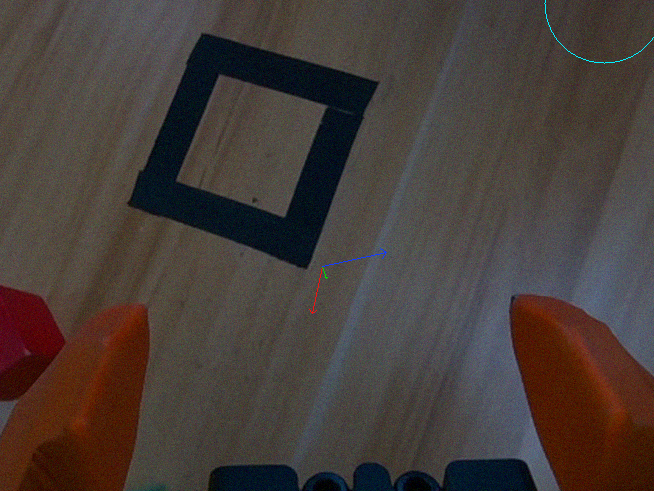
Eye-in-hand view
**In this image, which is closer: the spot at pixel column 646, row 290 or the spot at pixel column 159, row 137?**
The spot at pixel column 646, row 290 is in front.

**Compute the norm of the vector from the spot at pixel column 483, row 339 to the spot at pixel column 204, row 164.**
Straight line: 16.3 cm.

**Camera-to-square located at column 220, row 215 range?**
The camera is 31.1 cm from the square located at column 220, row 215.

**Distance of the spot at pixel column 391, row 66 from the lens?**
About 31.7 cm.

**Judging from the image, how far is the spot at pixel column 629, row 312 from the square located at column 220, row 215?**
~19.6 cm

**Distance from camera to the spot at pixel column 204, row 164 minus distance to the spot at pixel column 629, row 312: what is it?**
4.6 cm farther.

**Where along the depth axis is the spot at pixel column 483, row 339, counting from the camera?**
About 27.9 cm.

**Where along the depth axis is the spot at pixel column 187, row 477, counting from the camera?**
The depth is 28.2 cm.

